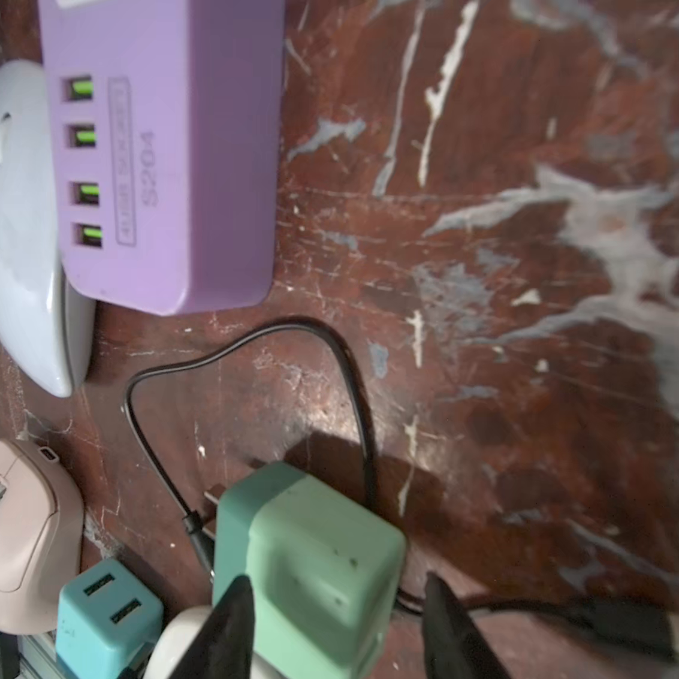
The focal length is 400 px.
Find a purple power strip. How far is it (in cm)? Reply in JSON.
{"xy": [162, 73], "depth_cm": 8.1}
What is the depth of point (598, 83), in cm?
7.3
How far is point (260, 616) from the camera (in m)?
0.10
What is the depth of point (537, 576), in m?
0.10
